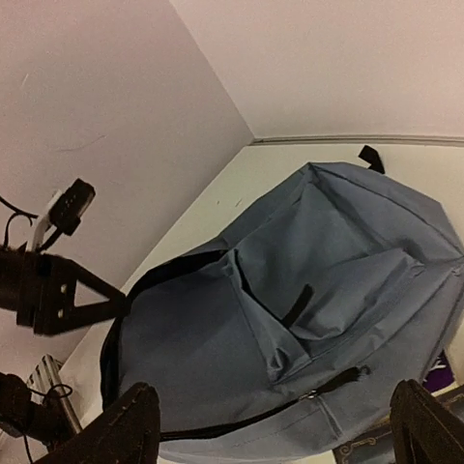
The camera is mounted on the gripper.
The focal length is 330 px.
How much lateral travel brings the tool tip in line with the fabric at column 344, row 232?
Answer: Roughly 76 mm right.
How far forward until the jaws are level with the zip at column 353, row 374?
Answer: 110 mm in the pointing direction.
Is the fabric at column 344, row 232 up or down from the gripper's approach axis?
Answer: Go down.
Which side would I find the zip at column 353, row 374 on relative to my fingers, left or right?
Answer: Right, judging by the image.
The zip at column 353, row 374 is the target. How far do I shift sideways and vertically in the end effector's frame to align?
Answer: You'd move 59 mm right and 126 mm down.
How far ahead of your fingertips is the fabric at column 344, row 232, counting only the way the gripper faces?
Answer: 286 mm forward.
